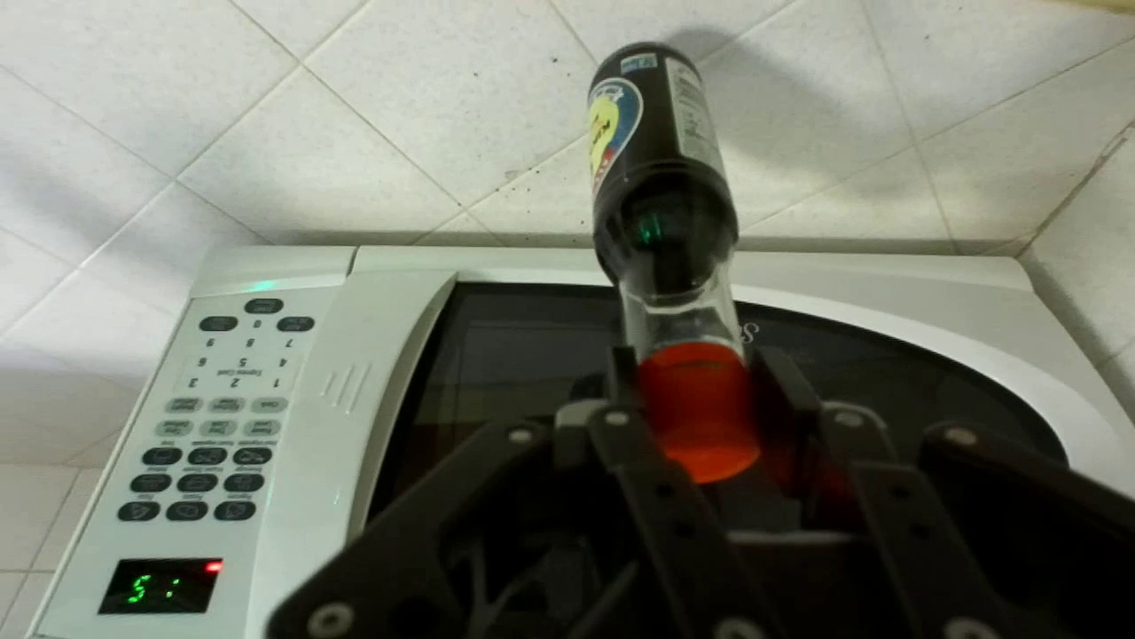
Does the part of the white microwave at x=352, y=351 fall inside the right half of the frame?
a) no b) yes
a
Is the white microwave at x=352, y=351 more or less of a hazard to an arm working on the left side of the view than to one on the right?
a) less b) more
b
